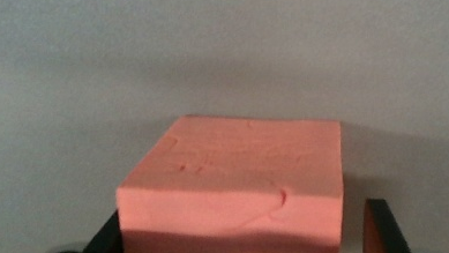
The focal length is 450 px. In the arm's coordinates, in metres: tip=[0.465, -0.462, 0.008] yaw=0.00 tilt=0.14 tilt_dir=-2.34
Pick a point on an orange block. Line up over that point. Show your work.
Orange block: at (236, 230)
Spot straight below the gripper: (257, 230)
Gap right in the picture: about 0.000 m
Gap up in the picture: about 0.022 m
Picture right, in the arm's axes = (cos(yaw), sin(yaw)) = (cos(0.00), sin(0.00)) = (1.000, 0.000)
Picture up, in the arm's axes = (-sin(yaw), cos(yaw)) = (0.000, 1.000)
Move = gap right * picture right + gap up * picture up = 0.000 * (1.000, 0.000) + 0.022 * (0.000, 1.000) = (0.000, 0.022) m
New position = tip + move = (0.465, -0.462) + (0.000, 0.022) = (0.465, -0.440) m
Distance to move = sqrt(0.000^2 + 0.022^2) = 0.022 m
Lined up to begin with (within 0.02 m)? 0.022 >= 0.02, so no
